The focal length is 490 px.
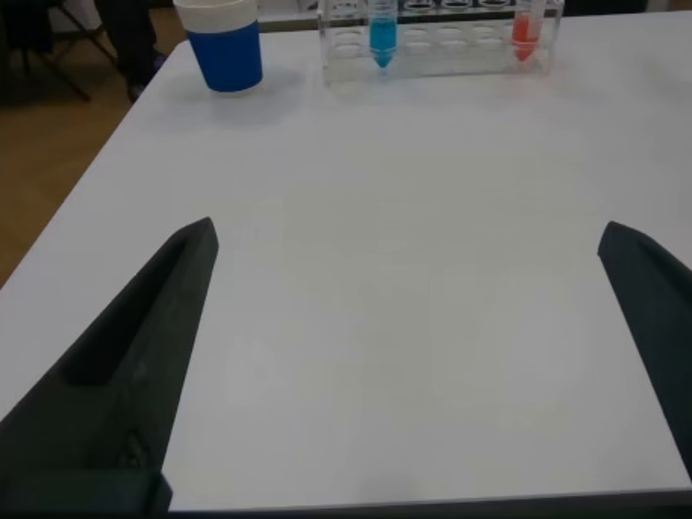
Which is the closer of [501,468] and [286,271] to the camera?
[501,468]

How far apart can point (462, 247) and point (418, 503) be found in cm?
16.5

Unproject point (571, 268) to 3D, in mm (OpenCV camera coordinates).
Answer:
(142, 6, 299)

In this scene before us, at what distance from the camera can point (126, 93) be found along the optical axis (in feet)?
7.374

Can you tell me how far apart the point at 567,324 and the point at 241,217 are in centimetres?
23.1

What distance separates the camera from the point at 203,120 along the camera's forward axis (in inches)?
18.63

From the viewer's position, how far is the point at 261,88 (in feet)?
1.688

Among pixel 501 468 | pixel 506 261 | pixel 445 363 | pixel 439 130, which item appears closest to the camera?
pixel 501 468

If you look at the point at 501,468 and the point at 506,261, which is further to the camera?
the point at 506,261

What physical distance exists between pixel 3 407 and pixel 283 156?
0.847ft

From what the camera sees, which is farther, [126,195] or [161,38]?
[161,38]

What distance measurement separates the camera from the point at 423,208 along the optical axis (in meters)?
0.353

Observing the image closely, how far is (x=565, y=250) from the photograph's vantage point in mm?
310

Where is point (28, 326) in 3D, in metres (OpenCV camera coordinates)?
(-0.190, 0.040, 0.301)

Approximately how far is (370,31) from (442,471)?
42.3 cm

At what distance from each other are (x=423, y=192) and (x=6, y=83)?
2.412 m

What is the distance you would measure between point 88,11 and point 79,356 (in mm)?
3437

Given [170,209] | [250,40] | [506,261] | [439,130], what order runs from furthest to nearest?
1. [250,40]
2. [439,130]
3. [170,209]
4. [506,261]

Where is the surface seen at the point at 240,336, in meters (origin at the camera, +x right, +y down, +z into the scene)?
(-0.060, 0.044, 0.282)

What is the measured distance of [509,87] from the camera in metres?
0.482

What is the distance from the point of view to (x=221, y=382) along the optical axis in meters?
0.261

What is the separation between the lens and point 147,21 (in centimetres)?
201.0

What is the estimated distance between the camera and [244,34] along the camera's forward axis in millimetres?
465
